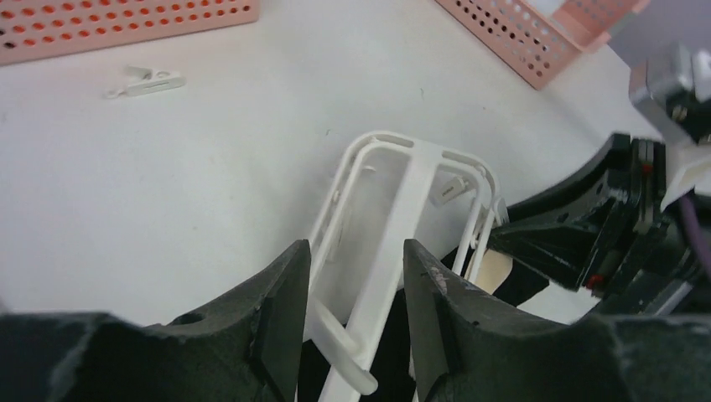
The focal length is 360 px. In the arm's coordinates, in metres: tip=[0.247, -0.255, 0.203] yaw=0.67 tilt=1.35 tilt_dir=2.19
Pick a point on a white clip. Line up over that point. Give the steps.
White clip: at (156, 79)
Where the gripper would land: (312, 317)
Offset right in the image ≈ -0.170 m
Offset up in the image ≈ 0.223 m
Image right, in the arm's axes = (cos(yaw), sin(yaw)) = (cos(0.67), sin(0.67)) = (0.784, 0.621)
Image up, in the arm's axes = (-sin(yaw), cos(yaw)) = (-0.621, 0.784)
Move = offset right * image right + offset up * image up = -0.170 * (0.784, 0.621) + 0.223 * (-0.621, 0.784) = (-0.272, 0.069) m
New position = tip + move = (0.247, -0.255) + (-0.272, 0.069) = (-0.025, -0.186) m
Length of the move = sqrt((-0.272)^2 + 0.069^2) = 0.281 m
Lined up already (within 0.02 m)? 0.281 >= 0.02, so no
